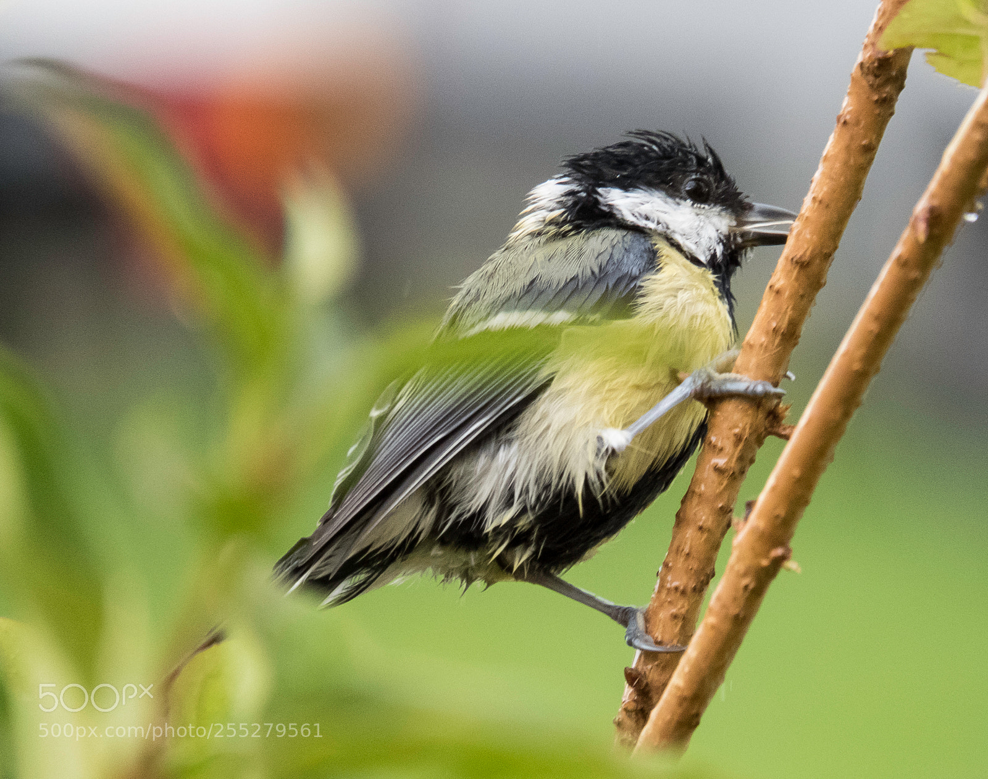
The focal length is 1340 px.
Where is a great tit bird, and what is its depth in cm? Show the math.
Position in the image: (552, 383)
Edges: (335, 604), (726, 174)
Size in pixels = √((726 − 335)² + (604 − 174)²) = 581 px
Actual size ≈ 8.8 cm
Depth = focal length × actual size / size in pixels = 1340 × 8.8 / 581 = 20.3 cm
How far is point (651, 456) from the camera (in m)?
0.203
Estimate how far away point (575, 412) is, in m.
0.199
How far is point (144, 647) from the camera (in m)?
0.106
